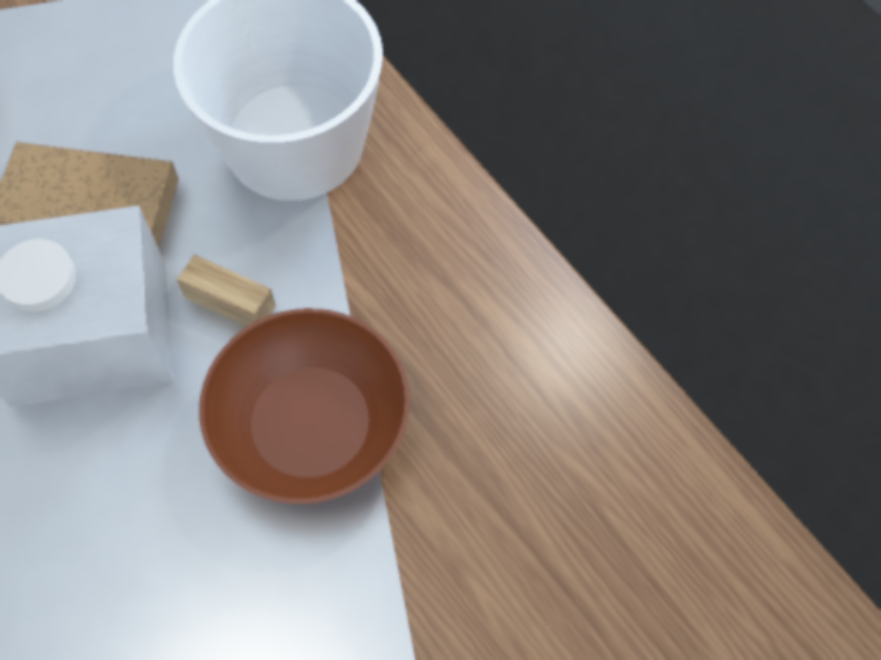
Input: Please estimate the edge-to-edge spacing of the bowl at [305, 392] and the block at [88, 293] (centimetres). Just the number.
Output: 3.1
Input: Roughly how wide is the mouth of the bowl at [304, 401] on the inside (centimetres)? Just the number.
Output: 12.2
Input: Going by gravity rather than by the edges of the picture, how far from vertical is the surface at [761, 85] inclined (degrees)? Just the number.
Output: 0
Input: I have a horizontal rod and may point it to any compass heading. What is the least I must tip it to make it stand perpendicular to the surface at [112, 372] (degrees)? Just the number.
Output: 0
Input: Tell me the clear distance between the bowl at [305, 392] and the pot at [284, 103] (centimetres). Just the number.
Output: 9.6
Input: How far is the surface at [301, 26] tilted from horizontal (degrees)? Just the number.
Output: 80
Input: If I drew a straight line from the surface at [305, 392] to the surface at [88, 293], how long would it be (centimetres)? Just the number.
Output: 14.6
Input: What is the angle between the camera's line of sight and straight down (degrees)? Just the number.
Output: 26
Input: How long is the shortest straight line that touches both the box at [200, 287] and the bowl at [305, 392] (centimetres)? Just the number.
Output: 1.5
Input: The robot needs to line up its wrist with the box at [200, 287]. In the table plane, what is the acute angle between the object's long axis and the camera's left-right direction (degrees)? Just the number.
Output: 26
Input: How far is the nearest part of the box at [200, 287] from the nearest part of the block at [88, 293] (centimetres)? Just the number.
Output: 1.1
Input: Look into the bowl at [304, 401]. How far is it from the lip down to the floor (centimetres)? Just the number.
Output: 3.2
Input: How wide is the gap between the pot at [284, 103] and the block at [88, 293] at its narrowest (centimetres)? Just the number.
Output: 6.5
